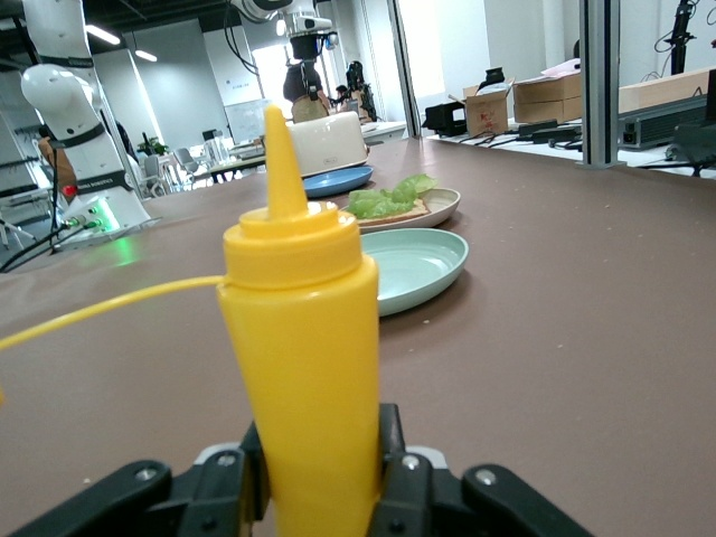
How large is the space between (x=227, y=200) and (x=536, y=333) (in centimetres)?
106.9

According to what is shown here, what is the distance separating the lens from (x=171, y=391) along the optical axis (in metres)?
0.341

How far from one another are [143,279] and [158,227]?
43.0 centimetres

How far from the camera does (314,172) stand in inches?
47.93

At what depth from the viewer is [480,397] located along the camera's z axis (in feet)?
0.855

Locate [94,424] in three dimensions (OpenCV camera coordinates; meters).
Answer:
(-0.198, 0.115, 0.320)

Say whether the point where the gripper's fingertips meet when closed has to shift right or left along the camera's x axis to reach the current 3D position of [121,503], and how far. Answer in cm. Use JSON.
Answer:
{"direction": "left", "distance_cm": 4.4}

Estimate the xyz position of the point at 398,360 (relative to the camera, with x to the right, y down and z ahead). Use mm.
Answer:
(28, 66, 316)

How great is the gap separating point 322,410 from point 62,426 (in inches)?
12.52

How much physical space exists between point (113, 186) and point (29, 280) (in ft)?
1.156

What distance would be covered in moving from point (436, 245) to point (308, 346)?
1.321 ft

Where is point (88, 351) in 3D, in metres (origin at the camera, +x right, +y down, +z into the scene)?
(-0.281, 0.084, 0.444)

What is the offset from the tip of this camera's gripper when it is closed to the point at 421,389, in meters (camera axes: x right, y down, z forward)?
(0.050, 0.017, 0.115)

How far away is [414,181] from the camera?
700mm

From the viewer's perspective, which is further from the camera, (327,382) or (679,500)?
(679,500)

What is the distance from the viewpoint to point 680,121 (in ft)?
2.563

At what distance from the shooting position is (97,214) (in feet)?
3.455

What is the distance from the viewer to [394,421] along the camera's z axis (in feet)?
0.467

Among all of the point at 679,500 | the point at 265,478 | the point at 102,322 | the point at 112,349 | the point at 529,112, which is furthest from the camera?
the point at 529,112

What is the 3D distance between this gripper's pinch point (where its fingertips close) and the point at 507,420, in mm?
122

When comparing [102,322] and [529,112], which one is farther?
[529,112]

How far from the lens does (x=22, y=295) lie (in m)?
0.715

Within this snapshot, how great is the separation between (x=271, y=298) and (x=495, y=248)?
16.47 inches

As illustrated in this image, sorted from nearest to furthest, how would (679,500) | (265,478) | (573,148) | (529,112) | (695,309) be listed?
1. (265,478)
2. (679,500)
3. (695,309)
4. (573,148)
5. (529,112)

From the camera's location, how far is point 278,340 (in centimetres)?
10.1

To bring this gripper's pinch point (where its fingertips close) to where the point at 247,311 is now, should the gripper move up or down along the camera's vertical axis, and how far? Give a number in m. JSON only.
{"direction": "up", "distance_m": 0.050}

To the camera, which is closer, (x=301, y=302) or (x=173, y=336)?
(x=301, y=302)
